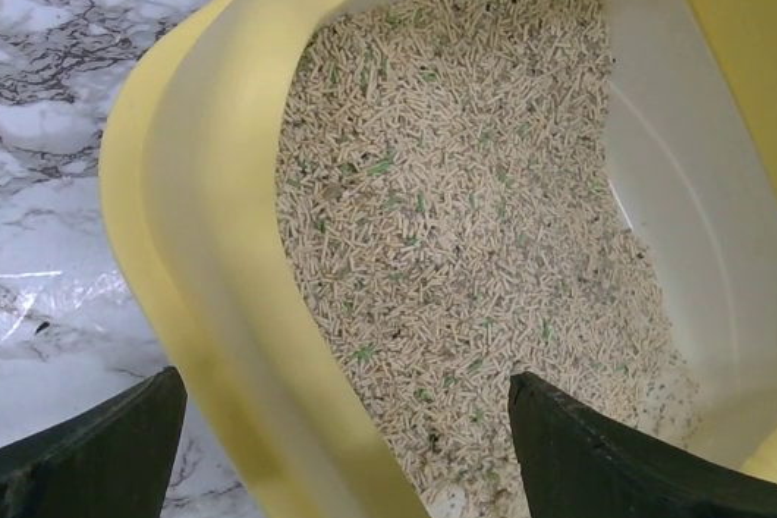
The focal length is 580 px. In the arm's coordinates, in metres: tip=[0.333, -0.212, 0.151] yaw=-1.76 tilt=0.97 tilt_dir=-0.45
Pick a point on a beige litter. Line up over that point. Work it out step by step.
Beige litter: pixel (464, 254)
Going straight down, the gripper lands at: (344, 384)
Offset right in the image ≈ 0.097 m
Offset up in the image ≈ 0.053 m
Image right, in the arm's axes = (cos(yaw), sin(yaw)) = (cos(-1.76), sin(-1.76)) = (-0.188, -0.982)
Image up, in the arm's axes = (-sin(yaw), cos(yaw)) = (0.982, -0.188)
Move = offset right × image right + offset up × image up = 0.097 × (-0.188, -0.982) + 0.053 × (0.982, -0.188) = (0.034, -0.105) m
New position = tip + move = (0.333, -0.212) + (0.034, -0.105) = (0.367, -0.317) m
Distance to move = √(0.034² + (-0.105)²) = 0.110 m
Already lined up (within 0.02 m)? 0.110 ≥ 0.02, so no
